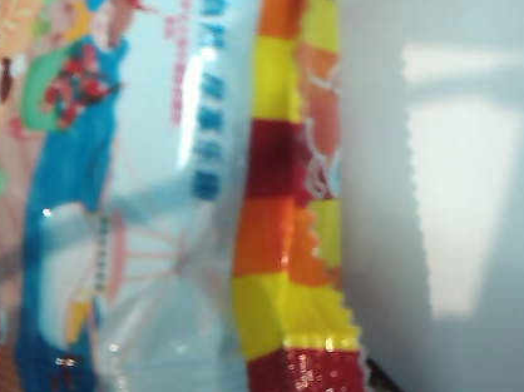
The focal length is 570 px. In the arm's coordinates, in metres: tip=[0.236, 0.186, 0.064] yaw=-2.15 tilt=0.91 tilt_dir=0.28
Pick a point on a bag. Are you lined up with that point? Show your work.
Bag: pixel (177, 160)
Spot straight below the gripper: (155, 367)
Gap right in the picture ≈ 0.021 m
Gap up in the picture ≈ 0.036 m
Picture right, in the arm's axes = (cos(yaw), sin(yaw)) = (cos(-2.15), sin(-2.15)) = (-0.547, -0.837)
Picture up, in the arm's axes = (-sin(yaw), cos(yaw)) = (0.837, -0.547)
Move = gap right * picture right + gap up * picture up = 0.021 * (-0.547, -0.837) + 0.036 * (0.837, -0.547) = (0.019, -0.037) m
Goal = tip + move = (0.236, 0.186) + (0.019, -0.037) = (0.255, 0.149) m
Length of the move = sqrt(0.019^2 + (-0.037)^2) = 0.042 m
Lined up (within 0.02 m)? 0.042 >= 0.02, so no
